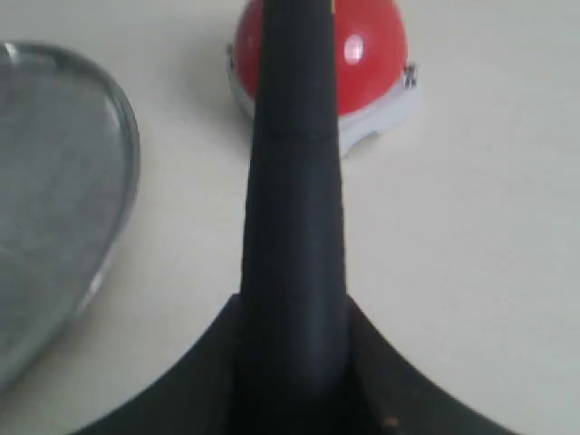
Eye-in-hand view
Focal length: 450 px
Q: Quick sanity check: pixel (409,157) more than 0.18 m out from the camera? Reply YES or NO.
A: YES
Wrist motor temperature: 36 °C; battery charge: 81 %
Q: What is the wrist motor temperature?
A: The wrist motor temperature is 36 °C.
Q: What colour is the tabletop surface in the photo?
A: The surface is a pale off-white.
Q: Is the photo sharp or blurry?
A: The photo is rather blurry, with soft edges throughout.
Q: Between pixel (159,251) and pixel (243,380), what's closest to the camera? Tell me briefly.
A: I'd say pixel (243,380).
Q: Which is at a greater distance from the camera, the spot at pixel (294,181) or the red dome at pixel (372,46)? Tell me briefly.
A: Farther: the red dome
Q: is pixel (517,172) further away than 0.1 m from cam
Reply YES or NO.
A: YES
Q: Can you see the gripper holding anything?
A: No, I can't see anything held by the gripper, though its dark central part blocks some of the view.
